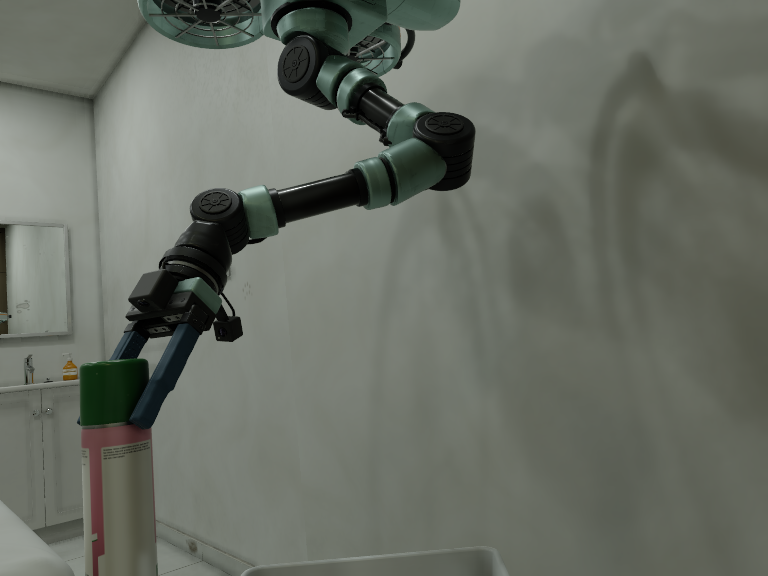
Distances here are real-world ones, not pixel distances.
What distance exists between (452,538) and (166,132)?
235.4cm

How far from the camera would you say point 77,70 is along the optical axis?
345.5cm

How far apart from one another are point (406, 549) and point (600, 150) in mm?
1120

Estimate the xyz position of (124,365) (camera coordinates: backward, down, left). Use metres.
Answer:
(-0.480, 0.065, 0.219)

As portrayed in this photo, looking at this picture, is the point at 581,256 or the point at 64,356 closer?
the point at 581,256

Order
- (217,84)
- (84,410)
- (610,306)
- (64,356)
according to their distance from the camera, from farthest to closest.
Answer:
(64,356) > (217,84) > (610,306) > (84,410)

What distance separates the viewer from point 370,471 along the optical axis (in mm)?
1643

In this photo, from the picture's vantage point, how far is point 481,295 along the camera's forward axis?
133.0cm

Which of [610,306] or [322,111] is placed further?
[322,111]

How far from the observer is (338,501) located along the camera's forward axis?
1.761 metres

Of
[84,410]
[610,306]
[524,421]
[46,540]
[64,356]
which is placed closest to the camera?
[84,410]

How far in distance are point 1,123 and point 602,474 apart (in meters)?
3.875

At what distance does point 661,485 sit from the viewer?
3.354ft

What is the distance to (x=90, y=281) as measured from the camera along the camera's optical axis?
144.18 inches

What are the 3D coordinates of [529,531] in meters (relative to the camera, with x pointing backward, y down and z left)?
(-1.235, 0.529, -0.316)

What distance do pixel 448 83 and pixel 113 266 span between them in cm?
281.8

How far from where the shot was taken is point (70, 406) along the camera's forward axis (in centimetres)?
310.5

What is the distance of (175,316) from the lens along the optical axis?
54.4 centimetres

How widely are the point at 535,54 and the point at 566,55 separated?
0.078 metres

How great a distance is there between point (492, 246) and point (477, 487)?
56.9 centimetres

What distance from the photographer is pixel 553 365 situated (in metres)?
1.187

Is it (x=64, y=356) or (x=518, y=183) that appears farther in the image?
(x=64, y=356)

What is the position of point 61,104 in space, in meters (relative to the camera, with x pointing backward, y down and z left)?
(-3.700, -1.195, 2.100)
